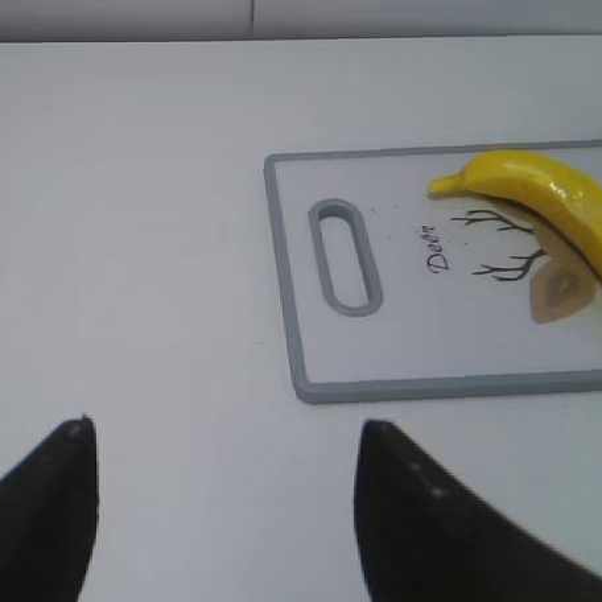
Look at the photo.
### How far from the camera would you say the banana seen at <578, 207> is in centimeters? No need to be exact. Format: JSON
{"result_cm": 44}

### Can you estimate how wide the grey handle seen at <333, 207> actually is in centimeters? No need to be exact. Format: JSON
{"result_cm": 4}

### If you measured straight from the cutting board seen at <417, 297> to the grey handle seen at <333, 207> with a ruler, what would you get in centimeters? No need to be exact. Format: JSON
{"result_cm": 10}

